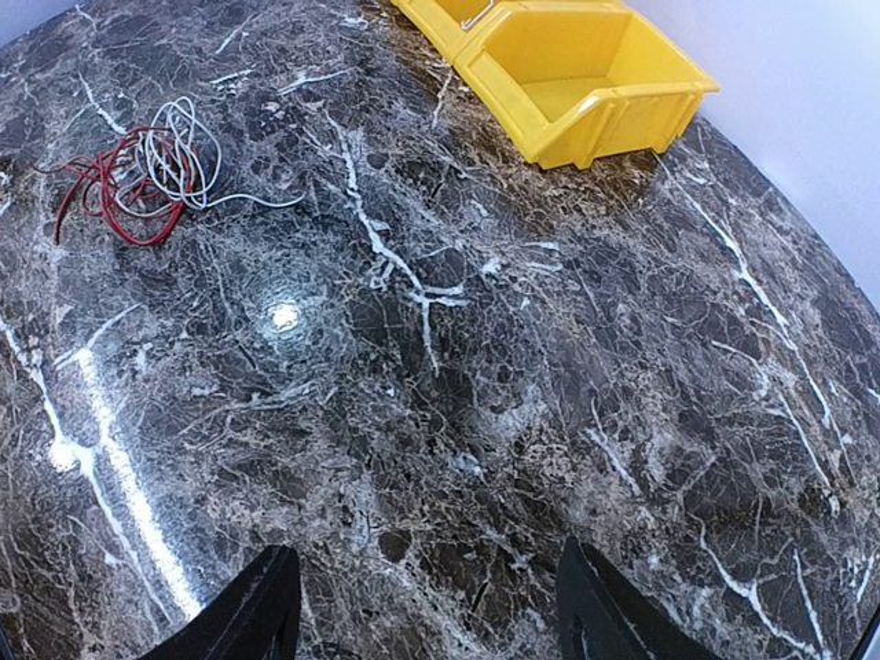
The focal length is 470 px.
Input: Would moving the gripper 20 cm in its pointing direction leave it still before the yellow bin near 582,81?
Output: Yes.
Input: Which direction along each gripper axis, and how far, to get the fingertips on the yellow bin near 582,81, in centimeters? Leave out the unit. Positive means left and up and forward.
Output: (-14.3, 13.2, 38.3)
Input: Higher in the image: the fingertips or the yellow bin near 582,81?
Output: The yellow bin near 582,81.
